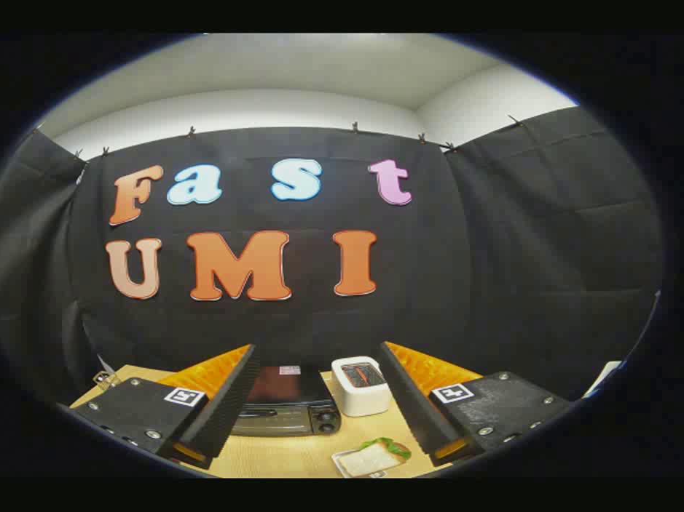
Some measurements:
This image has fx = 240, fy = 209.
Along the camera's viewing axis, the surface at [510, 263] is 88.2 centimetres out.
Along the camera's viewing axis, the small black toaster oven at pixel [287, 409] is 35.3 centimetres out.
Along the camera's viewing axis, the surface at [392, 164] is 100.5 centimetres out.
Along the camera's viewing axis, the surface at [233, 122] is 122.3 centimetres out.
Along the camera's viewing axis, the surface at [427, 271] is 98.0 centimetres out.
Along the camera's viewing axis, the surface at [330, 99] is 146.8 centimetres out.
